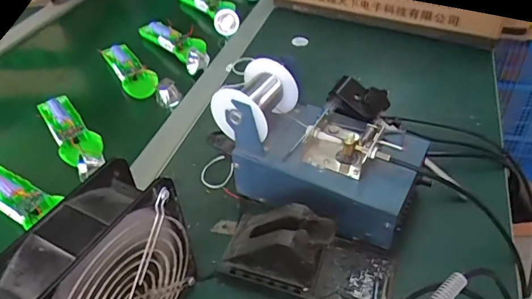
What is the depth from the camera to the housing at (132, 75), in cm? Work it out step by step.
Edge pixels: (114, 44), (148, 97)
Physical span across the line of sight: about 10.2 cm
Span in the image = sqrt((148 - 114)^2 + (97 - 44)^2) = 63 px
Focal length: about 430 px
Distance = focal length * physical span / span in the image = 430 * 10.2 / 63 = 69.6 cm
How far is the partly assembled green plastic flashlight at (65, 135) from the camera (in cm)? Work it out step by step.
Edge pixels: (46, 100), (76, 166)
Physical span across the line of sight: about 9.9 cm
Span in the image = sqrt((76 - 46)^2 + (166 - 100)^2) = 72 px
Distance = focal length * physical span / span in the image = 430 * 9.9 / 72 = 59.1 cm
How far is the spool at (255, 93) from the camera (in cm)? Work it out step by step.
Edge pixels: (222, 132), (286, 68)
Physical span across the line of sight: about 9.4 cm
Span in the image = sqrt((286 - 222)^2 + (132 - 68)^2) = 91 px
Distance = focal length * physical span / span in the image = 430 * 9.4 / 91 = 44.4 cm
